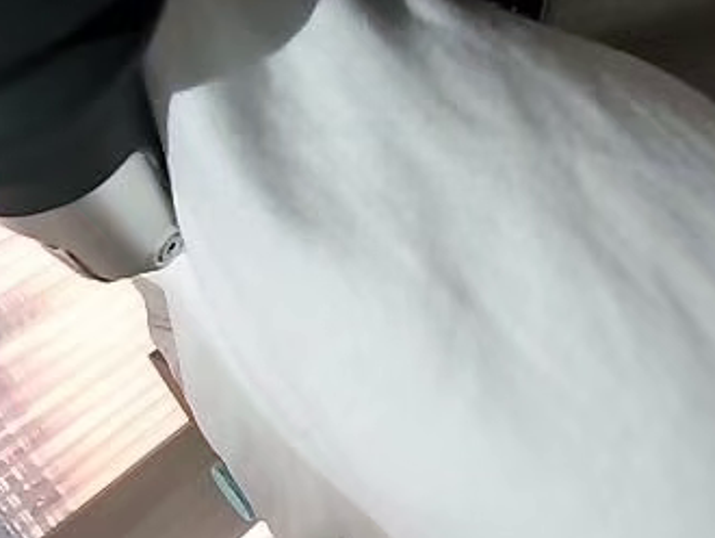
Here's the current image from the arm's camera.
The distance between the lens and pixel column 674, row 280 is 0.075m.
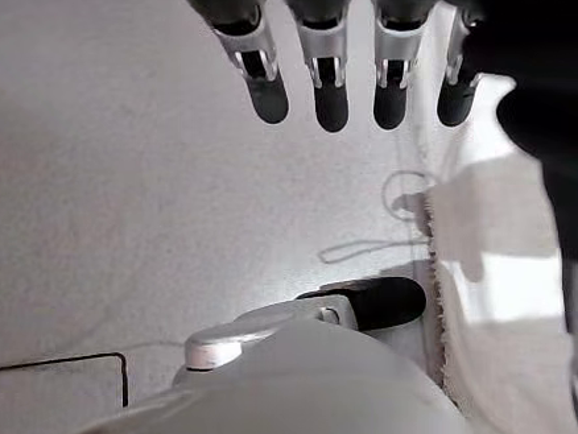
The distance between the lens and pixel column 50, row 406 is 0.608m.
